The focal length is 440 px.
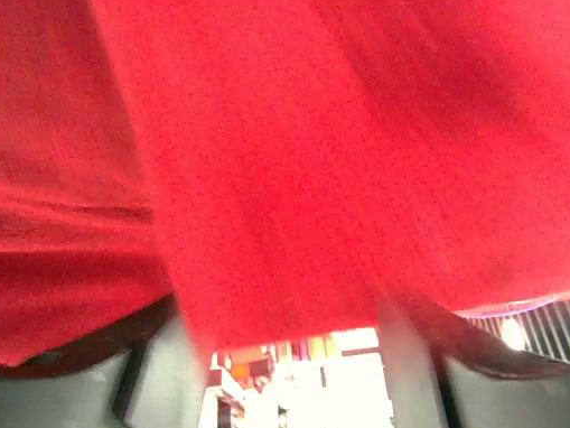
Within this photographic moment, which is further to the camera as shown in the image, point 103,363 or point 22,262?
point 22,262

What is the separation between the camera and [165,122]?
0.122m

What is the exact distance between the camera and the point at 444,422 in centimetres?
6.7

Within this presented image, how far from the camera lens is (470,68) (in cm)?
12.5

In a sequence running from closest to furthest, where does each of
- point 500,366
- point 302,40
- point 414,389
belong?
point 500,366
point 414,389
point 302,40

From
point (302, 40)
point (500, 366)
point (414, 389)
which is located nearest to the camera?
point (500, 366)

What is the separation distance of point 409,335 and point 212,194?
0.065 metres

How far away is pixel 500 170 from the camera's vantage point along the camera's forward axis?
0.422 feet

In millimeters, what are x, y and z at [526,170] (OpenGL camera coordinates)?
(74, 13, -129)

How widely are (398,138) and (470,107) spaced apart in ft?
0.078

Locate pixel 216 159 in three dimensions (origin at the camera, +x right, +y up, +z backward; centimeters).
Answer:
(-1.9, 1.5, -12.3)

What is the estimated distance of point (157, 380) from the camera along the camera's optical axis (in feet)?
0.284

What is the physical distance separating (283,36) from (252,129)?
0.027 meters

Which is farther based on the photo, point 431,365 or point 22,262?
point 22,262

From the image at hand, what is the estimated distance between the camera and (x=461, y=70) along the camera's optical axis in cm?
12.5

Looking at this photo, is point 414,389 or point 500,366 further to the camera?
point 414,389

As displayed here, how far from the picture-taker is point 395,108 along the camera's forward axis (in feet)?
0.411

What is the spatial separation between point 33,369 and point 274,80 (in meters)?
0.090

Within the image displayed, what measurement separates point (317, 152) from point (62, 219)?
0.259 ft

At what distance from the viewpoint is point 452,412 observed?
63mm

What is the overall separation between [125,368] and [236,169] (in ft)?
0.211

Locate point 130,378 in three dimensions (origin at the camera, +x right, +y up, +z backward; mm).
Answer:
(-26, -28, -75)

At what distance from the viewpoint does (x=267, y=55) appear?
12.2cm
